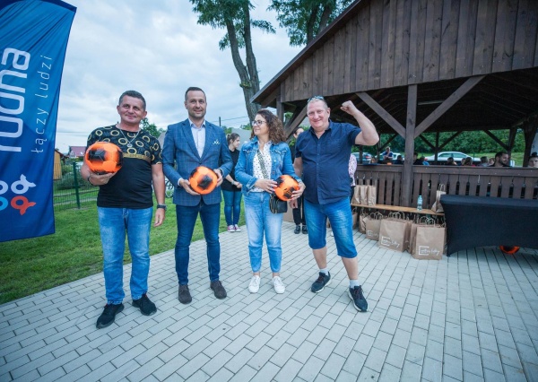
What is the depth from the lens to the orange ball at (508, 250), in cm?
442.6
